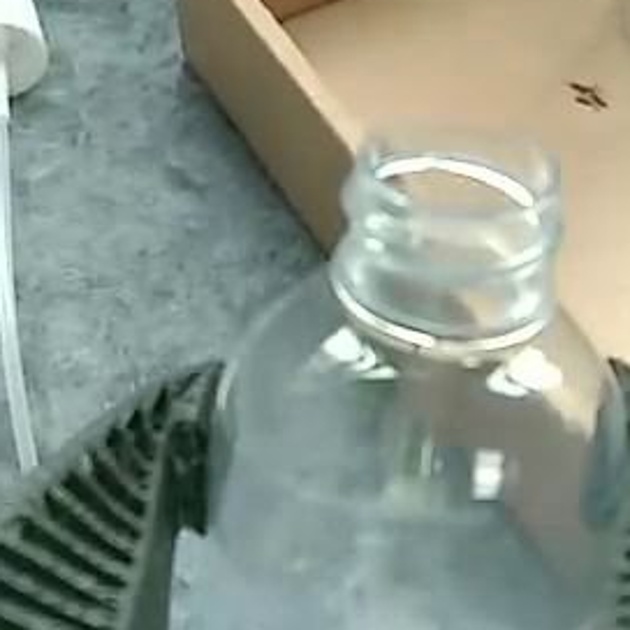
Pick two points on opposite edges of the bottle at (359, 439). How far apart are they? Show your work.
True size ≈ 4.3 cm
Edge pixels: (214, 429), (627, 458)
Size in the image = √((627 − 214)² + (458 − 429)²) = 414 px
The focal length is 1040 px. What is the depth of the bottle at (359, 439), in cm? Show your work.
Depth = focal length × true size ÷ size in the image = 1040 × 4.3 ÷ 414 = 10.8 cm
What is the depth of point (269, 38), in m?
0.209
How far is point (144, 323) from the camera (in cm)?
21.6
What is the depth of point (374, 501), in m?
0.101
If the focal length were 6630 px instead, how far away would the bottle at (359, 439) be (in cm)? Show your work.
Depth = focal length × true size ÷ size in the image = 6630 × 4.3 ÷ 414 = 68.9 cm
